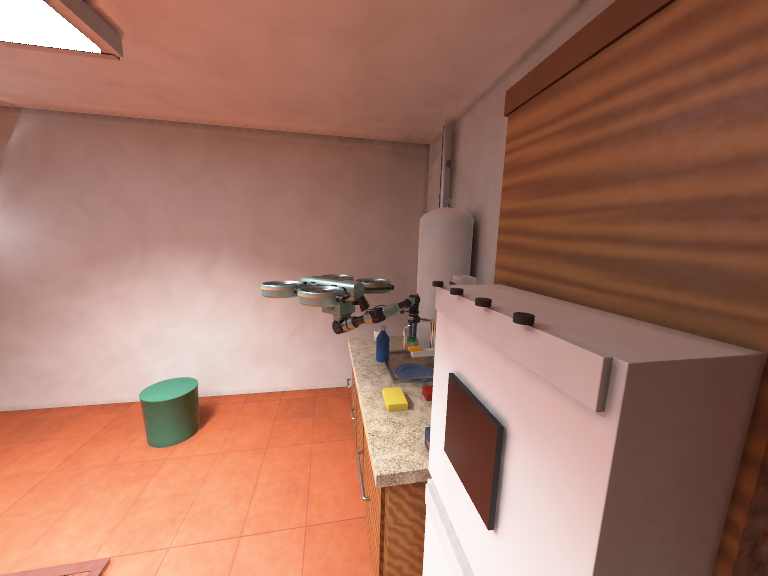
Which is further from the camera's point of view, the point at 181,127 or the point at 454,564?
the point at 181,127

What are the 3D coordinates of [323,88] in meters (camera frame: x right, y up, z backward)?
(-0.462, 1.522, -2.201)

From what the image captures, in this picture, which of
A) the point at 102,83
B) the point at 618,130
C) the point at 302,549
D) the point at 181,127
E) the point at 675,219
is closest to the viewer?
the point at 675,219

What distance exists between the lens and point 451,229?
86.91 inches

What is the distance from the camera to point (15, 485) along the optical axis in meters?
2.151

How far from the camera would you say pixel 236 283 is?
10.697 ft

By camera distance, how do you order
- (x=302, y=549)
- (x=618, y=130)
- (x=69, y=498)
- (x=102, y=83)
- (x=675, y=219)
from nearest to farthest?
(x=675, y=219), (x=618, y=130), (x=302, y=549), (x=69, y=498), (x=102, y=83)

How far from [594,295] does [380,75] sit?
2.072 metres

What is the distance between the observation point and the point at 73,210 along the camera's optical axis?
2.864 metres

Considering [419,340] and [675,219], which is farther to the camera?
[419,340]

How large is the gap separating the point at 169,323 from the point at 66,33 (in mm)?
2543

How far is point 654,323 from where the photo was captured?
55.2 centimetres

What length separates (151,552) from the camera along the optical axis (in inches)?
67.68

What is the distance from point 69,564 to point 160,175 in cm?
306.2

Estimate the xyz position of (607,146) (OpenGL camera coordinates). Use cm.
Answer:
(49.7, 31.5, -64.1)

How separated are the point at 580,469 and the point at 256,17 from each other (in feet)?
7.278

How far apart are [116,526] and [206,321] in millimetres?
1842

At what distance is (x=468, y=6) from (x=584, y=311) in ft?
5.296

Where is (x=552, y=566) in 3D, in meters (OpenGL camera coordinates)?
(0.288, -0.475, -0.492)

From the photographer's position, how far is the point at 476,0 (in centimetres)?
136.9

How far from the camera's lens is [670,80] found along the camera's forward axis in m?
0.523

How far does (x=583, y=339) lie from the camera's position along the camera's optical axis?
453mm

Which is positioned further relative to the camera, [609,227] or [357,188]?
[357,188]
